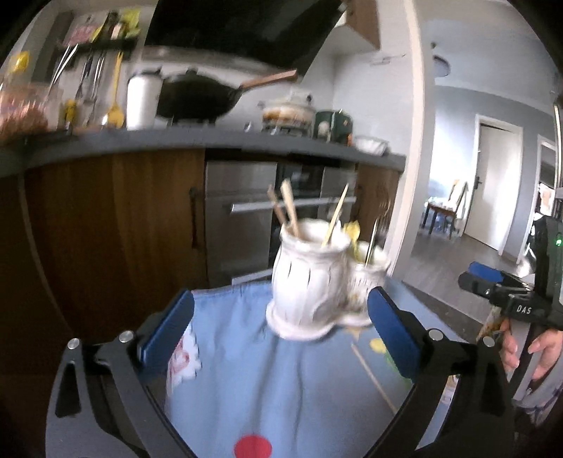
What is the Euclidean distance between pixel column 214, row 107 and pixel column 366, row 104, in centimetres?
Roughly 99.4 cm in a straight line.
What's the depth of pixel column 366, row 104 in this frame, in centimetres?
110.4 cm from the camera.
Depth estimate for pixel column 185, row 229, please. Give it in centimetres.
It's about 48.6 cm away.
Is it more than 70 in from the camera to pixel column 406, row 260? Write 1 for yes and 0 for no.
0
